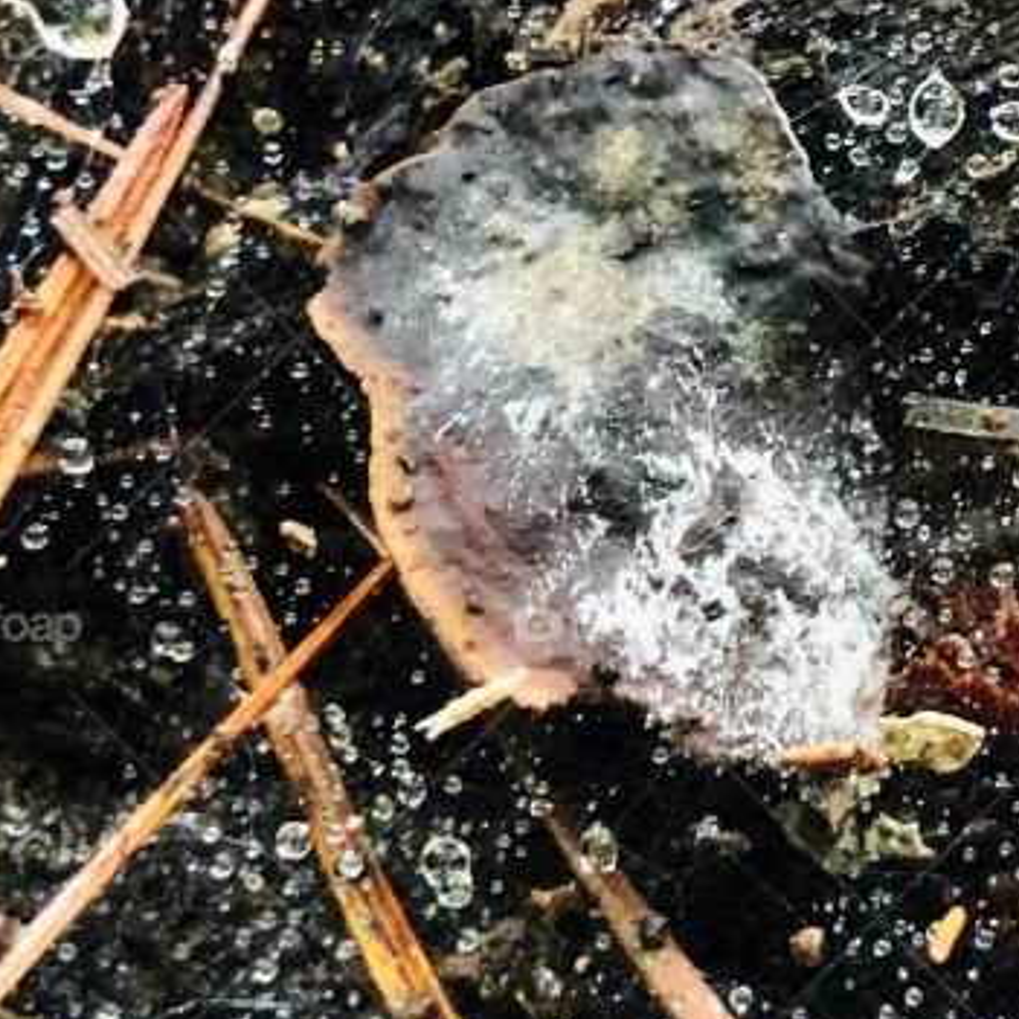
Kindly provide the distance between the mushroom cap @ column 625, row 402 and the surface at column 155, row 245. 19 millimetres
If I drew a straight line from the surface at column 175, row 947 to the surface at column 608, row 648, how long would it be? 20 millimetres
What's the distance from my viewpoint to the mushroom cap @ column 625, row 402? 104 millimetres
